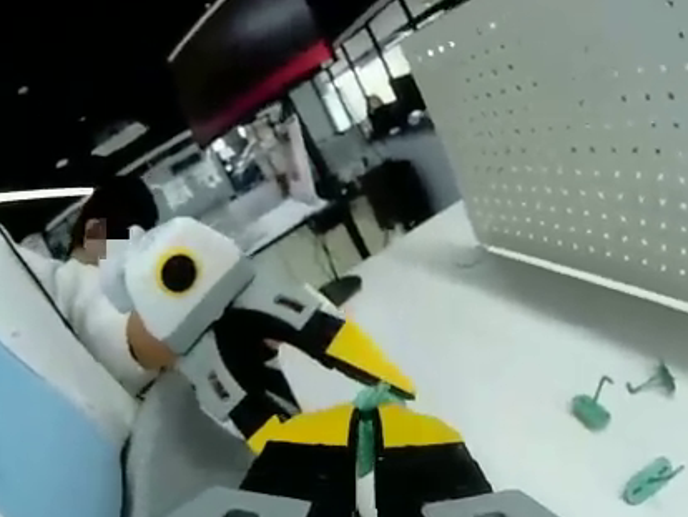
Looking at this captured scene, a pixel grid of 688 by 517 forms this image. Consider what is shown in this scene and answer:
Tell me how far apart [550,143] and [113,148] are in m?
5.97

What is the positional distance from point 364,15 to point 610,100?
5299 mm

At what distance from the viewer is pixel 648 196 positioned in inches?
9.66

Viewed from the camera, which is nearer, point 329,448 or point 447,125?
point 329,448

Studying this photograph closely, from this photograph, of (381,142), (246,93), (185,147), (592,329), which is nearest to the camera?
(592,329)

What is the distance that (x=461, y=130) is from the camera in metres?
0.47

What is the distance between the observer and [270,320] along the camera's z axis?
0.20 metres

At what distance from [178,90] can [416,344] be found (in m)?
1.04

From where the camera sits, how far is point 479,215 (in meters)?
0.54

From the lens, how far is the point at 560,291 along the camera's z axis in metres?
0.40

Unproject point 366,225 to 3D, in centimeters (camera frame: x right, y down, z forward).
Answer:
(22.9, -34.0, 360.1)

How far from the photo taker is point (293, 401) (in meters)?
0.46

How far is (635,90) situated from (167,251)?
1.251ft

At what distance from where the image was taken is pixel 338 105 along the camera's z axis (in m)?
5.32

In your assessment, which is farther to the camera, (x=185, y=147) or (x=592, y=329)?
(x=185, y=147)

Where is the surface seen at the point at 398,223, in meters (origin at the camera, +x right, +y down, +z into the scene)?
(0.452, -0.292, 2.924)

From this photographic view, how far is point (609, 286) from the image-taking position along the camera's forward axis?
0.35 meters

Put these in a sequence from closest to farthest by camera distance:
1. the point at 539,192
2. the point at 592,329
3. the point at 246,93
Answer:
the point at 592,329 → the point at 539,192 → the point at 246,93

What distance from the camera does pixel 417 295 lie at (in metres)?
0.56

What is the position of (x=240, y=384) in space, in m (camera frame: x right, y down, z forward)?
(-0.057, 0.069, 0.177)

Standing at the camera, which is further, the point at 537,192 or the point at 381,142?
the point at 381,142

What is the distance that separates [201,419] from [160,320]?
0.607 ft

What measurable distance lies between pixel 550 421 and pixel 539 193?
27.7 cm
